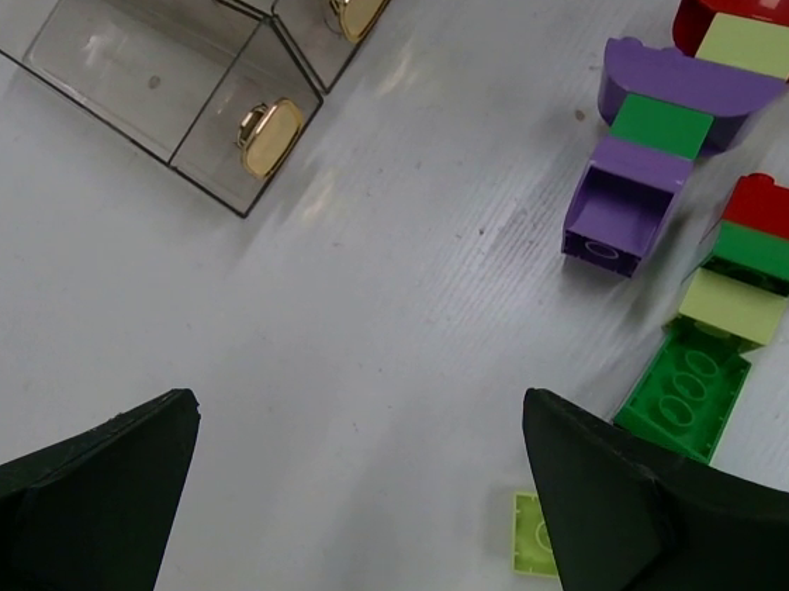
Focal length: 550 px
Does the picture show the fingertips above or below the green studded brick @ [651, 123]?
In the picture, the fingertips are below the green studded brick @ [651, 123].
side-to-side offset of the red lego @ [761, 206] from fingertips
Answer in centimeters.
Probably 14.7 cm to the right.
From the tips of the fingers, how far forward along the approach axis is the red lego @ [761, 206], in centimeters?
Around 8.2 cm forward.
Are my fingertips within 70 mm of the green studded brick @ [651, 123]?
No.
